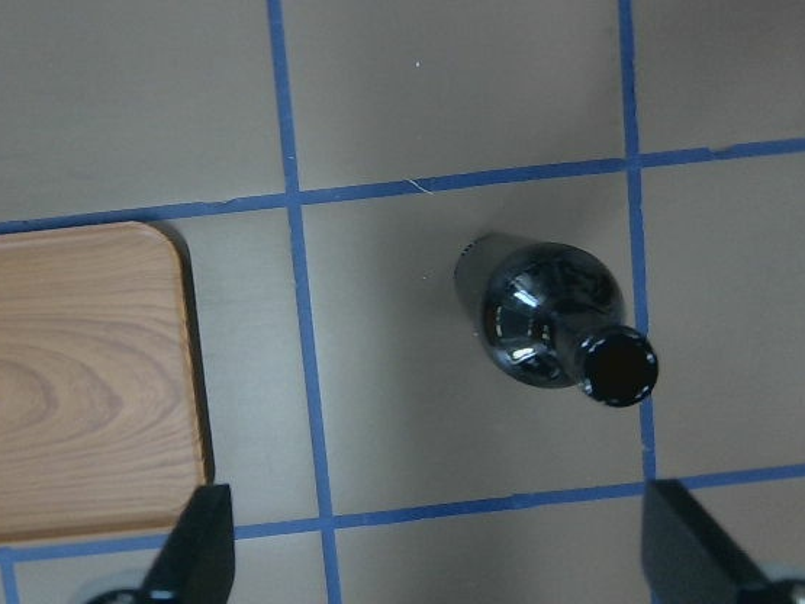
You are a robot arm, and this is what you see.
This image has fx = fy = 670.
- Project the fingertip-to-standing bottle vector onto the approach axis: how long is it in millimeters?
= 147
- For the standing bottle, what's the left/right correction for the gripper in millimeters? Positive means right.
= 65
